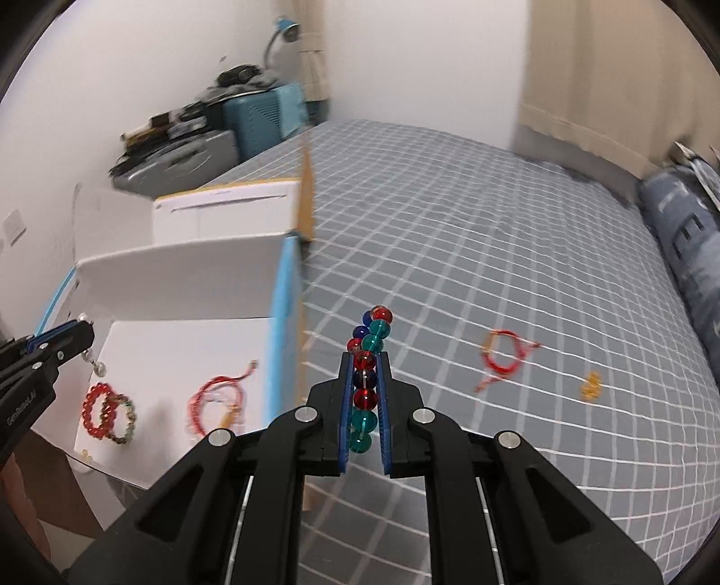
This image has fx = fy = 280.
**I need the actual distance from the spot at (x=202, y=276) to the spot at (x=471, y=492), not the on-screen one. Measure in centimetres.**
31.7 centimetres.

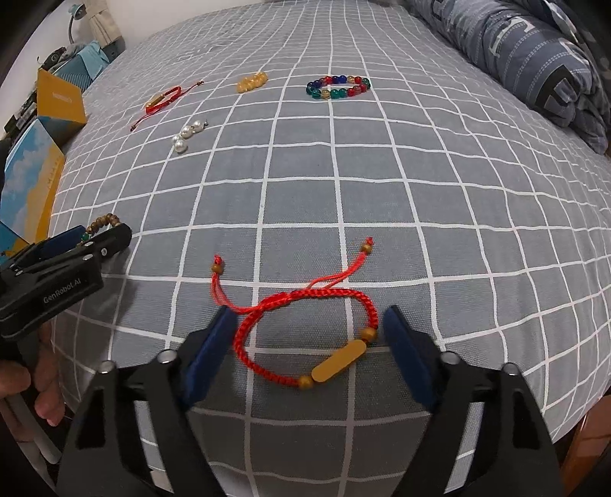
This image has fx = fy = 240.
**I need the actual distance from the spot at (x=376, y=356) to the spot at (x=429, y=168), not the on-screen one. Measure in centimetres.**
14.3 centimetres.

